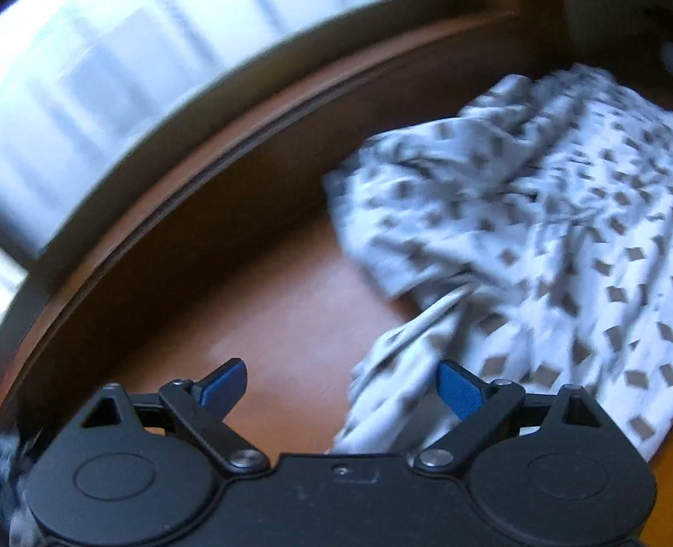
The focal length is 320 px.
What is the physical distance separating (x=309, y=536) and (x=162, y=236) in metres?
0.306

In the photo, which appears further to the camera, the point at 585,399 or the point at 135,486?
the point at 585,399

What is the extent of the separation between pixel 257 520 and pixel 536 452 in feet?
0.189

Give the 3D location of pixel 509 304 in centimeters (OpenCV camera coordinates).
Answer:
(10.4, 1.8, 17.2)

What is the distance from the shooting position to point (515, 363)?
0.152 metres

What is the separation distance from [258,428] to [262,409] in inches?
0.56

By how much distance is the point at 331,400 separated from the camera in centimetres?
19.1

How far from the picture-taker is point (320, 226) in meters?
0.298

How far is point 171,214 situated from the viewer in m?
0.276

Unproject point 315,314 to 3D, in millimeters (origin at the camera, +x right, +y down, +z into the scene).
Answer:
(-16, 30, 238)

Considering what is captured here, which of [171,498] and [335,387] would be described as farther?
[335,387]

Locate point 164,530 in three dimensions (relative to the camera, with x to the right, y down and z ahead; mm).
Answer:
(-28, 41, 33)

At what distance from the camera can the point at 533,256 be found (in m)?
0.182

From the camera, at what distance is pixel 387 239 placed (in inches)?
7.77

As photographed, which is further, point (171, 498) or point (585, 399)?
point (585, 399)

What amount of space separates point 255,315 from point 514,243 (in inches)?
8.29

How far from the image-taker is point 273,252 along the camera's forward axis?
0.304 meters

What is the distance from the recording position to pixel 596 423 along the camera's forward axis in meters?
0.060

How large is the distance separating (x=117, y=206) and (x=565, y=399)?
44.6cm

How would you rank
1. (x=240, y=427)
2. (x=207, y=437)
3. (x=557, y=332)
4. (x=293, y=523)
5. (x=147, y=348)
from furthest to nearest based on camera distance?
(x=147, y=348), (x=240, y=427), (x=557, y=332), (x=207, y=437), (x=293, y=523)

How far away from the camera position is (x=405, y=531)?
0.038 metres

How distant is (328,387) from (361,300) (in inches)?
2.59

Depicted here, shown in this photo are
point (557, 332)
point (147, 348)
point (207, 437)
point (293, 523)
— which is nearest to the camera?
point (293, 523)
